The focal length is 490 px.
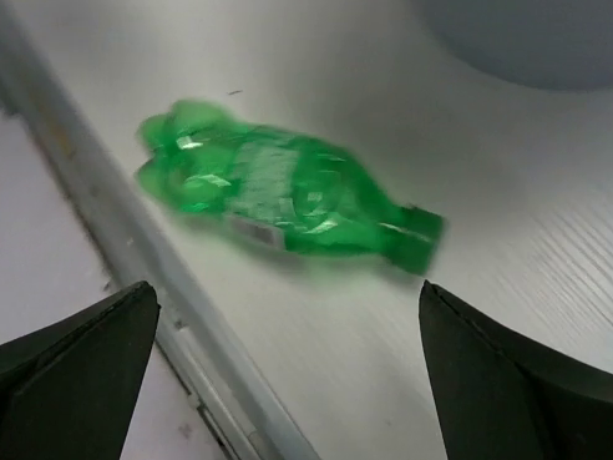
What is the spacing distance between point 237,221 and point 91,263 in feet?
0.417

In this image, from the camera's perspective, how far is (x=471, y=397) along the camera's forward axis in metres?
0.101

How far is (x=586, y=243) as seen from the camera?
9.19 inches

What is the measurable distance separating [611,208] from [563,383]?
19.5cm

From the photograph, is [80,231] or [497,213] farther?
[80,231]

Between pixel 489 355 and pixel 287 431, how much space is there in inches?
7.62

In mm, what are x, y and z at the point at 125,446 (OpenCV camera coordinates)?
(-106, 127, 281)

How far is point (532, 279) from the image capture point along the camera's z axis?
23.8 centimetres

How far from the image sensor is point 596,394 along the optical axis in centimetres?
6.7

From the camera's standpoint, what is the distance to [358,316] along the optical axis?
0.849ft

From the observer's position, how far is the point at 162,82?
321 millimetres

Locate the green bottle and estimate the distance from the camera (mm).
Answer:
(283, 188), 227 mm

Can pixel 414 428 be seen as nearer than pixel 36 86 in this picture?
Yes

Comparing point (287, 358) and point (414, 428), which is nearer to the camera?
point (414, 428)

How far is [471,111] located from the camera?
26.0cm

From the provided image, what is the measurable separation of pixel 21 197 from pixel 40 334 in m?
0.279

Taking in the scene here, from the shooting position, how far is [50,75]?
0.351 meters

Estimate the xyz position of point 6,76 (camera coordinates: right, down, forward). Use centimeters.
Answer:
(-22.4, -11.5, 36.4)
